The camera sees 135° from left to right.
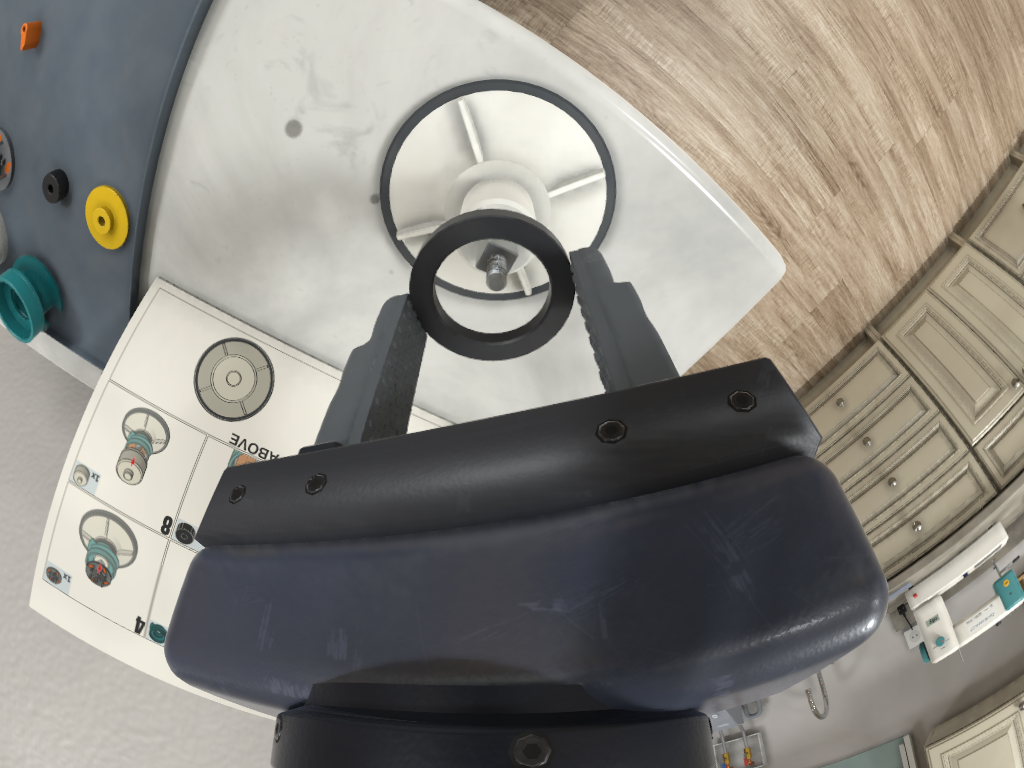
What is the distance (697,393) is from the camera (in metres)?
0.063

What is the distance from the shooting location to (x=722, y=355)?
1415 millimetres

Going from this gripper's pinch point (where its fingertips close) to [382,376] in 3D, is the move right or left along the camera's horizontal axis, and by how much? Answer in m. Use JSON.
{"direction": "left", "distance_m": 0.029}

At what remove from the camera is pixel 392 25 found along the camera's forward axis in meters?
0.187

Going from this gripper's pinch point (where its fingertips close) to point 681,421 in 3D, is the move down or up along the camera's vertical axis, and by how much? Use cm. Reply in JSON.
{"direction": "down", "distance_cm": 3.7}

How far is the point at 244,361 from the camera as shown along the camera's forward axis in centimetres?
30.4

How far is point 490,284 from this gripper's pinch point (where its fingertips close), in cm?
1.0

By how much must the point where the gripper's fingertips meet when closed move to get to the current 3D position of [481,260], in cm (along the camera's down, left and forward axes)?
(-2.0, 0.6, 2.4)

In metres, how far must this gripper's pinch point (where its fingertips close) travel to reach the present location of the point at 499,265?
0.020

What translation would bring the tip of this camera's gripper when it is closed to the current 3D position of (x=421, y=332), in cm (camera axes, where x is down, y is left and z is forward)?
(1.3, 2.6, 0.2)

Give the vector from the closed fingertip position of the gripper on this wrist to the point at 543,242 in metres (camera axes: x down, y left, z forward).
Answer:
(-0.014, -0.017, -0.017)

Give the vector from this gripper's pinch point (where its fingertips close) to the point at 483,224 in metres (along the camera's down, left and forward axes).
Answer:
(-0.019, 0.003, -0.021)

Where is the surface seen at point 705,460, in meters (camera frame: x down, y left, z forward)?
(0.010, -0.026, 0.054)

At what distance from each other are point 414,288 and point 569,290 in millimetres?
54

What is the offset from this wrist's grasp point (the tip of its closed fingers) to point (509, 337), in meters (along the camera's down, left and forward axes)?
(0.014, -0.005, 0.010)

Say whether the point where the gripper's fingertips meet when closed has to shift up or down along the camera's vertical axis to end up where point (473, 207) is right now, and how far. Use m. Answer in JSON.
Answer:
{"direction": "up", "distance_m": 0.049}

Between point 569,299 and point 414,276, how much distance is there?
0.178 ft

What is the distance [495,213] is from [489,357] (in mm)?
56

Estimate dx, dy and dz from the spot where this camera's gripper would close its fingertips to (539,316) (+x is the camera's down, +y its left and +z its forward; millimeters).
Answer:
(7, -17, 6)

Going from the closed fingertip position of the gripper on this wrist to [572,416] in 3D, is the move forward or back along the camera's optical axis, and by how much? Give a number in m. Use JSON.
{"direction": "back", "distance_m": 0.086}
